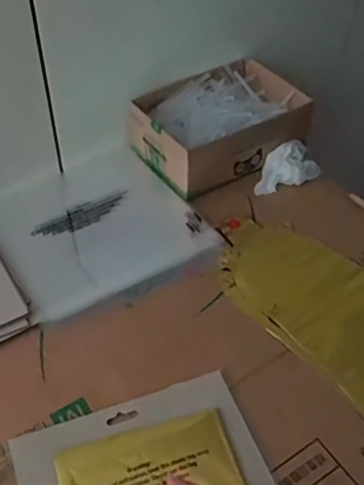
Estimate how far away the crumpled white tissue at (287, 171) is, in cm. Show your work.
Endpoints: (254, 193), (319, 166)
True size ≈ 8.4 cm
Size in pixels = √((319 - 254)² + (193 - 166)²) = 70 px
Focal length ≈ 560 px
Distance = focal length · true size / size in pixels = 560 · 8.4 / 70 = 67.2 cm
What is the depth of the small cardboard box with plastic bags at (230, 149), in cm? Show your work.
Endpoints: (139, 158), (304, 92)
True size ≈ 21.9 cm
Size in pixels = √((304 - 139)² + (158 - 92)²) = 178 px
Distance = focal length · true size / size in pixels = 560 · 21.9 / 178 = 68.9 cm
